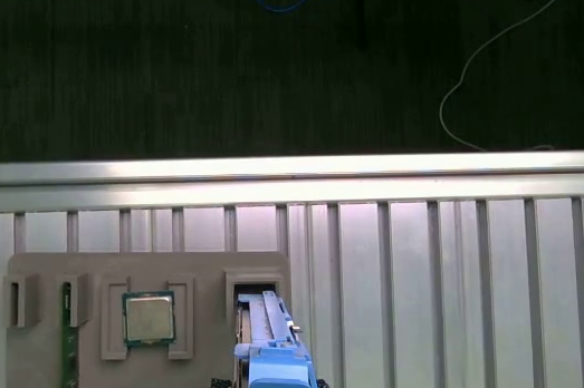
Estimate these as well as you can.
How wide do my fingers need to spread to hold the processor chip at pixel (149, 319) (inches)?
1.4in
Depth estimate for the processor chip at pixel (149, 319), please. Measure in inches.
12.2in
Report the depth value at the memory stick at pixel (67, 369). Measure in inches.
11.9in
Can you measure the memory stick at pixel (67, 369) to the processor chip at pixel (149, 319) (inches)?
2.5in
